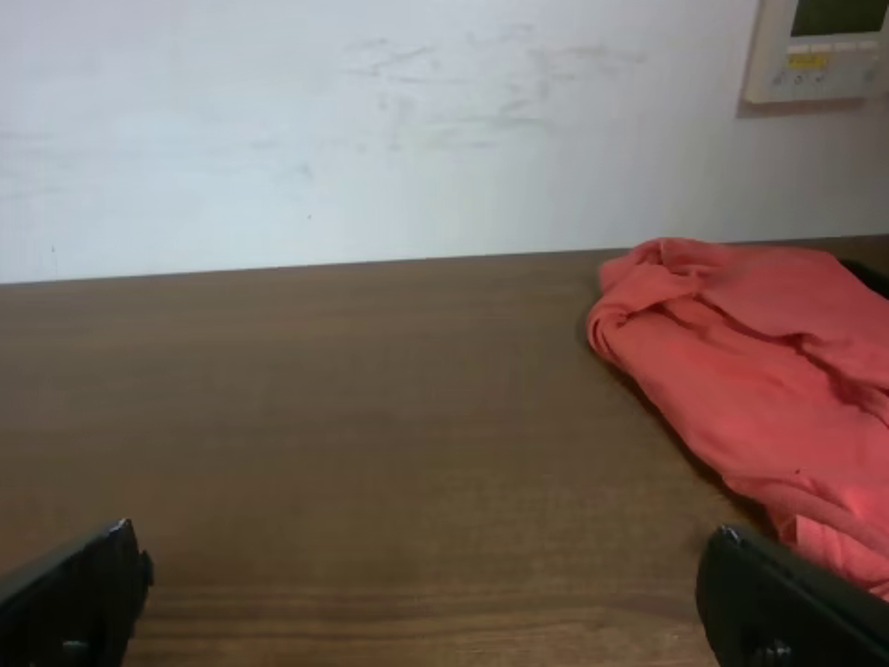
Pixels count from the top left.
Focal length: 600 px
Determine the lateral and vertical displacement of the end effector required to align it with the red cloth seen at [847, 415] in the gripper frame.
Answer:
Right by 255 mm / down by 123 mm.
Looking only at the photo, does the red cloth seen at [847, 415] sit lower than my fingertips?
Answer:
No.
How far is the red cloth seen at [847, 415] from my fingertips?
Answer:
Approximately 368 mm.
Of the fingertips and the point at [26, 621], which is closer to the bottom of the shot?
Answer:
The point at [26, 621].
